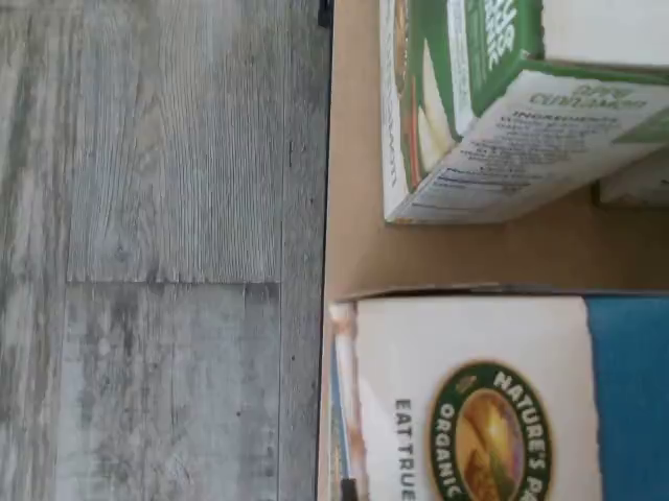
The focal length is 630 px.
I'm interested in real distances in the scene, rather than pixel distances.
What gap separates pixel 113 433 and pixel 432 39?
1.008 feet

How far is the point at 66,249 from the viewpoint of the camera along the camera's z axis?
397mm

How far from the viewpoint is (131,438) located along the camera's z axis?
38.6 centimetres

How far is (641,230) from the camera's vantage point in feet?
1.072

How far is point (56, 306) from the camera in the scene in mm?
393

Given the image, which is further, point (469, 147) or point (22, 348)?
point (22, 348)

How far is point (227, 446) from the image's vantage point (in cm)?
38.8

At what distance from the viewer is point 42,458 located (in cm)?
38.3

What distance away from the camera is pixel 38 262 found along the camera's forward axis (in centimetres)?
39.6

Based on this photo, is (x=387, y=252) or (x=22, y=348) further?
(x=22, y=348)

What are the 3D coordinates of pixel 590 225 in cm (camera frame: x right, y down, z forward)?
(12.7, -1.9, 32.6)

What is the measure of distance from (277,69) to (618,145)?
287 mm

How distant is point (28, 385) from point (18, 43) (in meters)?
0.220

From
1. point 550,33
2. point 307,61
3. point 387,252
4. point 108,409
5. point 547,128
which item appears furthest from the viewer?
point 307,61

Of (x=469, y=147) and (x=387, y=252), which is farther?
(x=387, y=252)

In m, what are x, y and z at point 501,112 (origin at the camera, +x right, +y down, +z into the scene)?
(0.037, -0.035, 0.149)

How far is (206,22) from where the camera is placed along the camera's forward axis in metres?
0.417

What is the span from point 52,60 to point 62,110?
1.36 inches

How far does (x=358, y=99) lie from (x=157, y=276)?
170 millimetres

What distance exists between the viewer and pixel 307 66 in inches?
16.40

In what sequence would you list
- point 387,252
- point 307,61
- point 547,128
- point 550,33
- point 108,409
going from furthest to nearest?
1. point 307,61
2. point 108,409
3. point 387,252
4. point 547,128
5. point 550,33

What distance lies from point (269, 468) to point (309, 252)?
0.136 meters

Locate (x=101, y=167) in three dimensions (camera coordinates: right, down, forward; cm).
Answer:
(-15.4, -6.0, 40.4)
